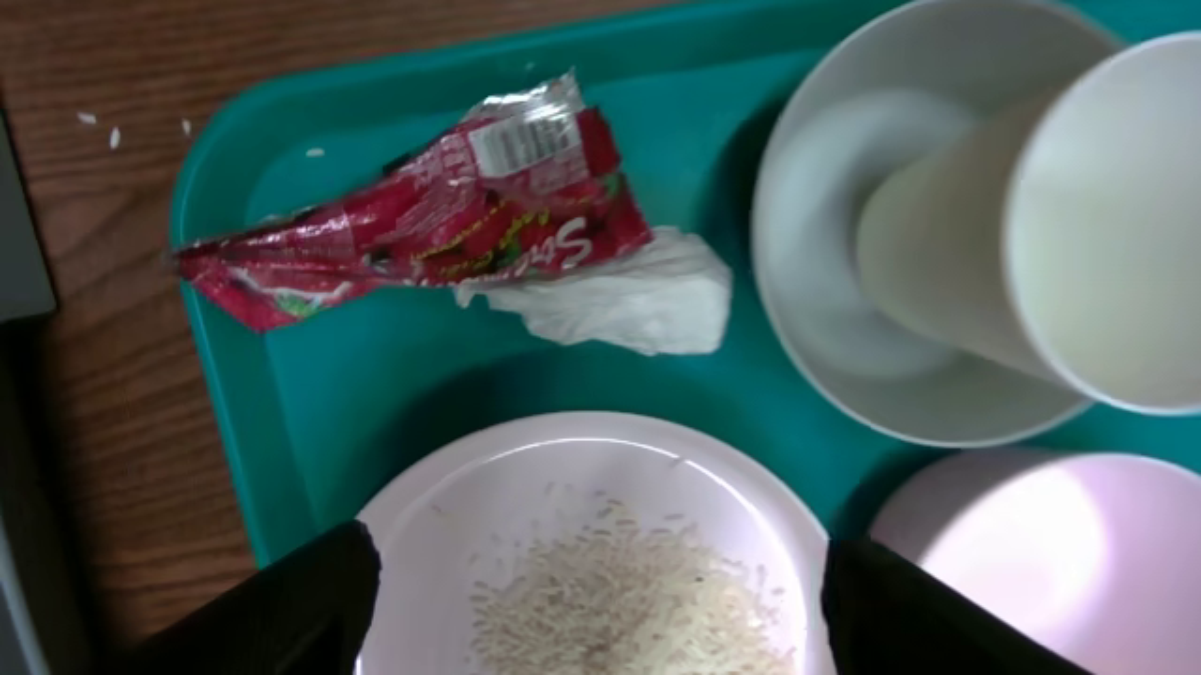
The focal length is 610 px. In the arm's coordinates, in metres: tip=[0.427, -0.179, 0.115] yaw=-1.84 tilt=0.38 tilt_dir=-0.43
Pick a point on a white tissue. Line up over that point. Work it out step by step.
White tissue: at (644, 302)
Spot straight below the gripper: (579, 421)
Error right in the image ≈ 0.018 m
Error up in the image ≈ 0.038 m
Image right, in the arm's axes = (cos(yaw), sin(yaw)) = (cos(-1.84), sin(-1.84)) = (-0.266, -0.964)
Image up, in the arm's axes = (-sin(yaw), cos(yaw)) = (0.964, -0.266)
Move = error right × image right + error up × image up = 0.018 × (-0.266, -0.964) + 0.038 × (0.964, -0.266) = (0.032, -0.027) m
New position = tip + move = (0.427, -0.179) + (0.032, -0.027) = (0.459, -0.206) m
Distance to move = √(0.032² + (-0.027)²) = 0.042 m
Lined up before the move (within 0.02 m)? 0.042 ≥ 0.02, so no
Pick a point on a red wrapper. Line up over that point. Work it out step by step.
Red wrapper: at (507, 207)
Spot straight below the gripper: (579, 421)
Error right in the image ≈ -0.021 m
Error up in the image ≈ 0.065 m
Image right, in the arm's axes = (cos(yaw), sin(yaw)) = (cos(-1.84), sin(-1.84)) = (-0.266, -0.964)
Image up, in the arm's axes = (-sin(yaw), cos(yaw)) = (0.964, -0.266)
Move = error right × image right + error up × image up = -0.021 × (-0.266, -0.964) + 0.065 × (0.964, -0.266) = (0.068, 0.003) m
New position = tip + move = (0.427, -0.179) + (0.068, 0.003) = (0.495, -0.176) m
Distance to move = √(0.068² + 0.003²) = 0.068 m
Lined up before the move (within 0.02 m)? 0.068 ≥ 0.02, so no
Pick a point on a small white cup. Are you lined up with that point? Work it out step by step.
Small white cup: at (1027, 242)
Spot straight below the gripper: (579, 421)
Error right in the image ≈ 0.086 m
Error up in the image ≈ 0.052 m
Image right, in the arm's axes = (cos(yaw), sin(yaw)) = (cos(-1.84), sin(-1.84)) = (-0.266, -0.964)
Image up, in the arm's axes = (-sin(yaw), cos(yaw)) = (0.964, -0.266)
Move = error right × image right + error up × image up = 0.086 × (-0.266, -0.964) + 0.052 × (0.964, -0.266) = (0.027, -0.097) m
New position = tip + move = (0.427, -0.179) + (0.027, -0.097) = (0.454, -0.276) m
Distance to move = √(0.027² + (-0.097)²) = 0.101 m
Lined up (within 0.02 m)? 0.101 ≥ 0.02, so no
